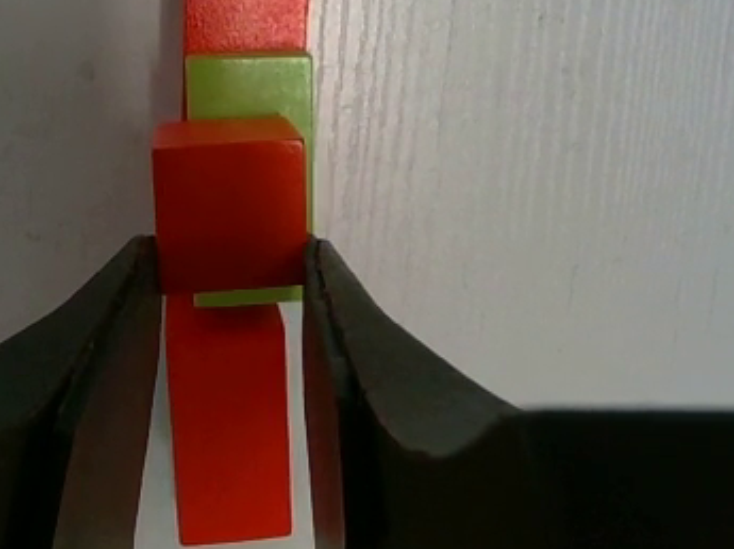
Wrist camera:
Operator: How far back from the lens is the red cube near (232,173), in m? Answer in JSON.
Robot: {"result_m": 0.136}
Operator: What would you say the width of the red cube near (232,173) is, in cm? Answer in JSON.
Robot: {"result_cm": 2.5}
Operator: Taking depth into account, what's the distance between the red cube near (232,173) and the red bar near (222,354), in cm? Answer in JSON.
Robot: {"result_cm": 4.8}
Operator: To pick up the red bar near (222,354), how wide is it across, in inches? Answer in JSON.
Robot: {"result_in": 0.9}
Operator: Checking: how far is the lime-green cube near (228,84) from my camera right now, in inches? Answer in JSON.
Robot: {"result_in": 6.2}
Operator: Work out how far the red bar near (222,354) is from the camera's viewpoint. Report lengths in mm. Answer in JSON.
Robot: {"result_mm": 167}
